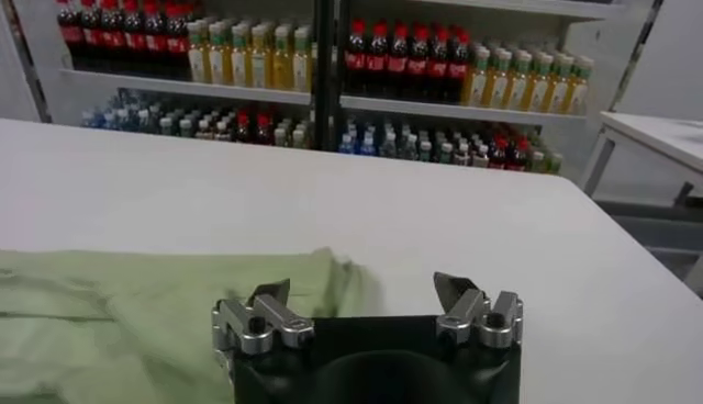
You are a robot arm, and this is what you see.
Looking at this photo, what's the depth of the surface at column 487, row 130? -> 151.3 centimetres.
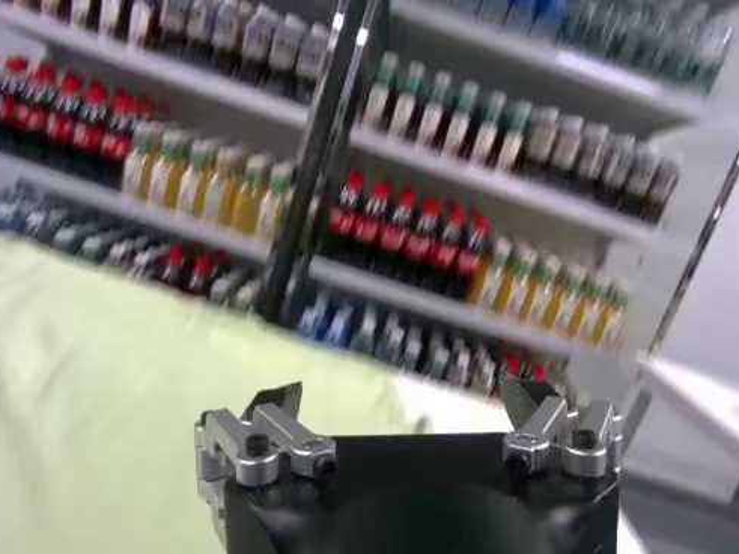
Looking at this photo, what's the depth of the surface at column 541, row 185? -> 117.6 centimetres.
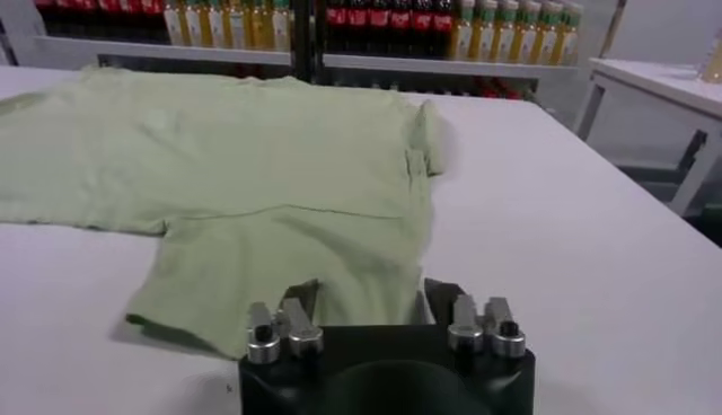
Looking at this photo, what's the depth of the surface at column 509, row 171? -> 41.5 centimetres.
